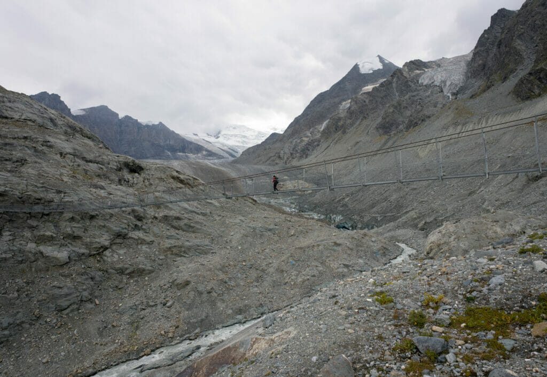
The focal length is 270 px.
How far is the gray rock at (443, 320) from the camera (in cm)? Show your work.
Edge pixels: (434, 320), (450, 320)
Physical size: about 35.9 cm
Size in pixels = 450 - 434 = 16 px
Depth = focal length * physical size / size in pixels = 270 * 35.9 / 16 = 605.8 cm
